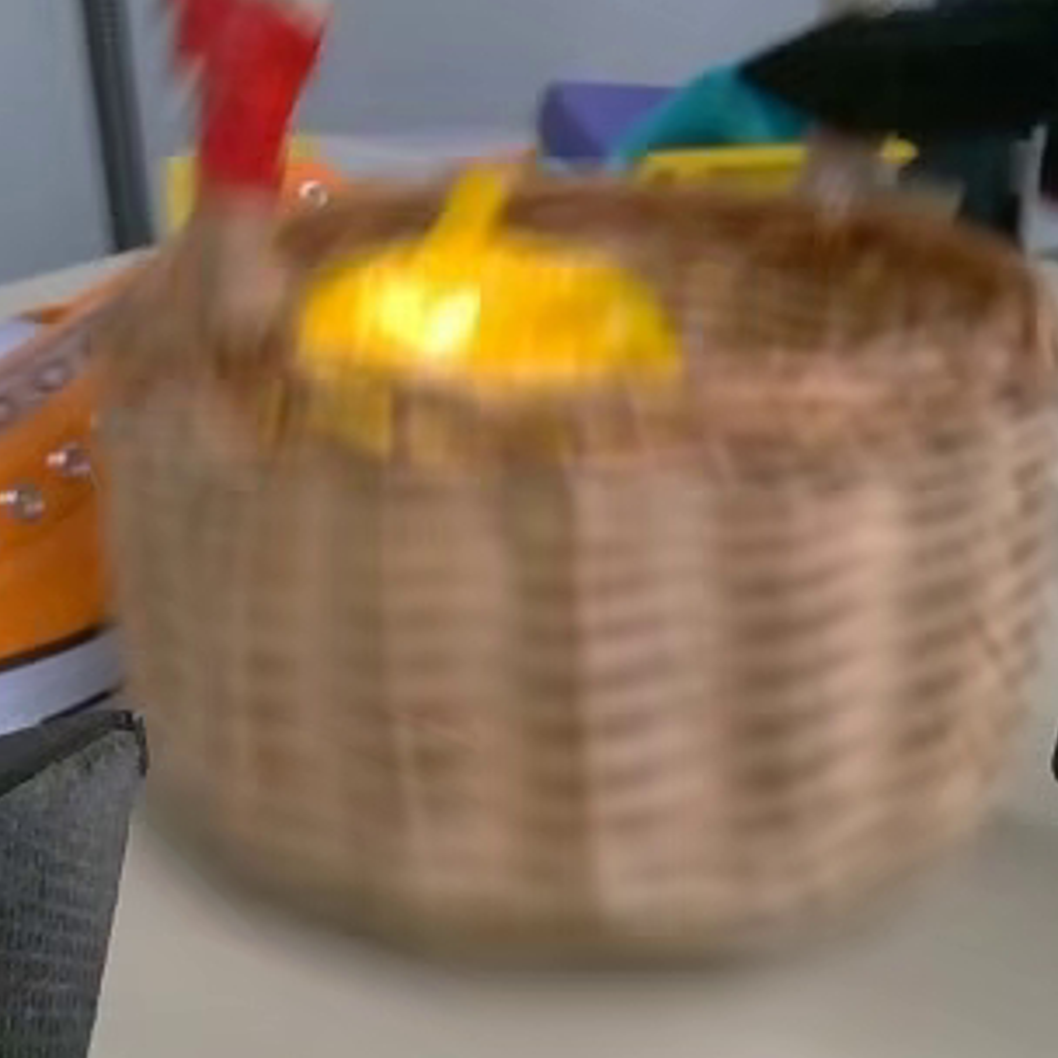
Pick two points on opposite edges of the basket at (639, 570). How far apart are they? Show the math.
Physical span: about 16.1 cm
Endpoints: (120, 570), (1049, 570)
Apparent span = 1049 - 120 = 929 px
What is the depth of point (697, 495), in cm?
19.2
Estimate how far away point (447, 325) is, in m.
0.269
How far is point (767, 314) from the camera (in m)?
0.299
